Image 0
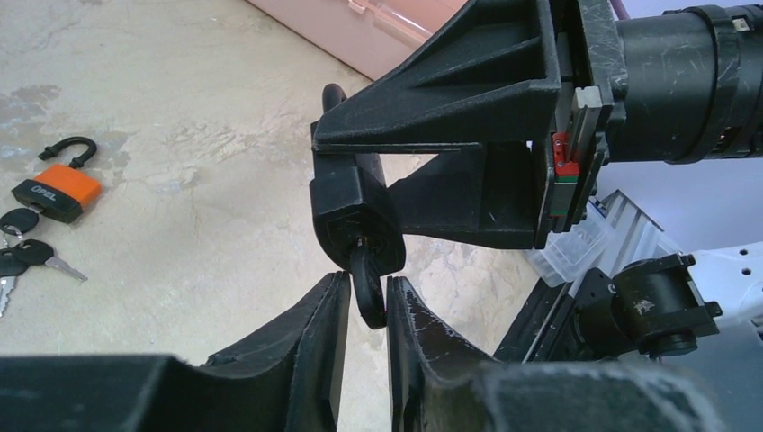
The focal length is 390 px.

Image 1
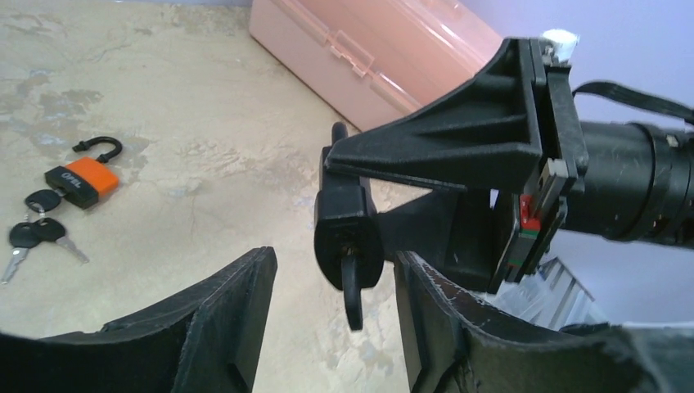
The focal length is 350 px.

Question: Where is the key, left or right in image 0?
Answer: Left

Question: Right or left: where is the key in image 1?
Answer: Left

